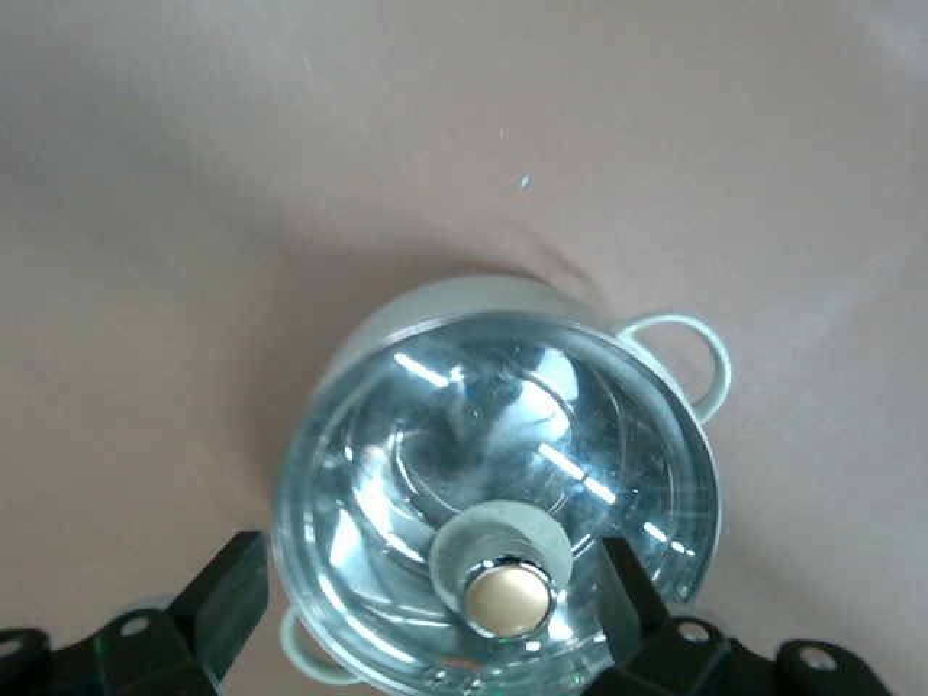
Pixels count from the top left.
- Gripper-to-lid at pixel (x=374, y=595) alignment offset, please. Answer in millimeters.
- 43 mm left, 87 mm down
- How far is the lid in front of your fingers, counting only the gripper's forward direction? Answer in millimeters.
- 145 mm
